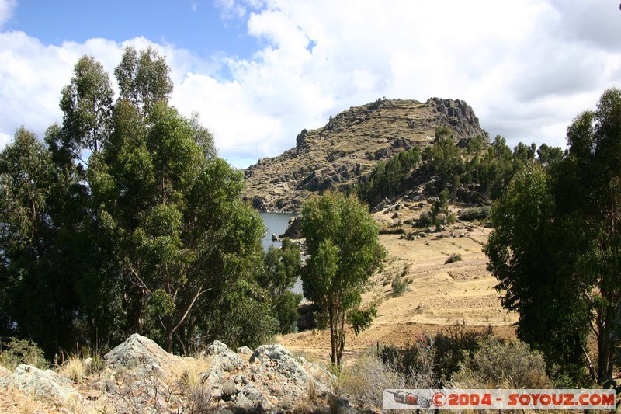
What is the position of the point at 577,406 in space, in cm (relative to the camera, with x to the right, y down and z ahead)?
(444, 331, 643)

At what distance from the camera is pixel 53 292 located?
14.2m

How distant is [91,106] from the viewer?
47.9ft

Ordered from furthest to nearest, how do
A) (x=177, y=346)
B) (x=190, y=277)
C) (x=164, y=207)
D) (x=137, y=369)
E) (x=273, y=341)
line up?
(x=273, y=341), (x=177, y=346), (x=190, y=277), (x=164, y=207), (x=137, y=369)

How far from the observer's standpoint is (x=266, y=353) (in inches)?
353

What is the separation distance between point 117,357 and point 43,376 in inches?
60.9

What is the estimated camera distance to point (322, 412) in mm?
6371

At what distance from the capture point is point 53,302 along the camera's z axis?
14477 mm

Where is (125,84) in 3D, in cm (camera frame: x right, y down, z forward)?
(-728, -482, 1523)

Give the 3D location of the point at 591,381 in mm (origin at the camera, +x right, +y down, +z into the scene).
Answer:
(8050, 5010, 11109)

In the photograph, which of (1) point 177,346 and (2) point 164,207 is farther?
(1) point 177,346

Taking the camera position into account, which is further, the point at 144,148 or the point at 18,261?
the point at 18,261

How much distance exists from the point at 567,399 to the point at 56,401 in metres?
8.39

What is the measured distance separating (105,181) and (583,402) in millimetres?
12319

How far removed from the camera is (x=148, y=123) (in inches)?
515

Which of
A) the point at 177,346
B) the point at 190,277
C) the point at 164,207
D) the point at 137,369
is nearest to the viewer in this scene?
the point at 137,369

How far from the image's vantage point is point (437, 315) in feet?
83.3

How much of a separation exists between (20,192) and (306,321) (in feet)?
102

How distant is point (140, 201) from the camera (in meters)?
12.2

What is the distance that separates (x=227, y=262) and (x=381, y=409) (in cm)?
687

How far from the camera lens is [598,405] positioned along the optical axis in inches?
249

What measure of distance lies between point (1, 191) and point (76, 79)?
191 inches

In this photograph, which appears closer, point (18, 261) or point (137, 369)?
point (137, 369)
